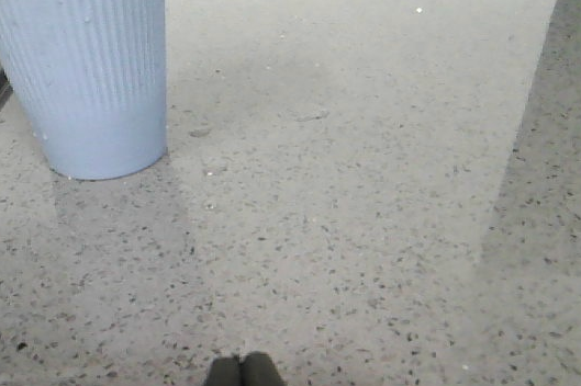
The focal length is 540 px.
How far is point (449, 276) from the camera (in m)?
0.18
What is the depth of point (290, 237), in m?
0.20
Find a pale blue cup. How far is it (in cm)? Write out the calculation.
Position in the image: (77, 81)
Edge pixels: (12, 88), (166, 88)
Span in pixels = 166 - 12 = 154 px
Real span ~ 6.2 cm
Depth = focal length * real span / span in pixels = 540 * 6.2 / 154 = 21.7 cm
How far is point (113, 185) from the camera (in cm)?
23.6
